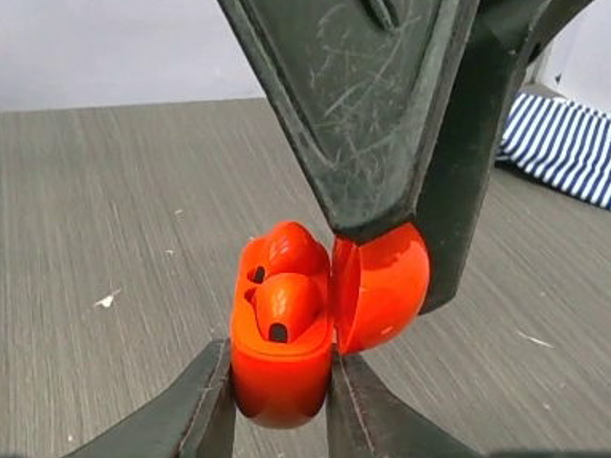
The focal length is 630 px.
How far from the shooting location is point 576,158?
640mm

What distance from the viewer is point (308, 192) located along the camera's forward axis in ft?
1.847

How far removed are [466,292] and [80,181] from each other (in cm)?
33.5

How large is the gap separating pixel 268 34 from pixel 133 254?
37.3 centimetres

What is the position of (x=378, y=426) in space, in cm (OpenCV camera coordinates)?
(1.1, 2.9, 8.9)

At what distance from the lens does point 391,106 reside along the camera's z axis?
0.345 feet

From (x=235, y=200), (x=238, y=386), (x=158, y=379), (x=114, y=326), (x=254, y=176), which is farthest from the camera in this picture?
(x=254, y=176)

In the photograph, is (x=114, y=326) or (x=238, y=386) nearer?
(x=238, y=386)

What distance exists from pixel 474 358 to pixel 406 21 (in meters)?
0.335

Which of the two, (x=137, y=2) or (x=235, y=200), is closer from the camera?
(x=235, y=200)

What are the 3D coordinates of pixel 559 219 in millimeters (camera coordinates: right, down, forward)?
(227, -8, 568)

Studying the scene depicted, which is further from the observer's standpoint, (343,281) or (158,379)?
(158,379)

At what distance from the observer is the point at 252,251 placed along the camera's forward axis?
0.144 metres

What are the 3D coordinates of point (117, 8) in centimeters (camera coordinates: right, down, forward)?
(-20.2, -23.5, 68.4)

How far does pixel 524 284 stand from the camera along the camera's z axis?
18.92 inches

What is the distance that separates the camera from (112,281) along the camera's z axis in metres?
0.435

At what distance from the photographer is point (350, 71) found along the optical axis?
10.9 cm

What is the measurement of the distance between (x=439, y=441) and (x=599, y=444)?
32.6 centimetres

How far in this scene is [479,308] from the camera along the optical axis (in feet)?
1.477

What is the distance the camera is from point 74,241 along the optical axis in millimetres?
469

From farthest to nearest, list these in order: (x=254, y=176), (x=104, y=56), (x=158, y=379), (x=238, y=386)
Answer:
(x=104, y=56), (x=254, y=176), (x=158, y=379), (x=238, y=386)

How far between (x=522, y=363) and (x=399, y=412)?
1.120ft

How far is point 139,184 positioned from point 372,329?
0.464m
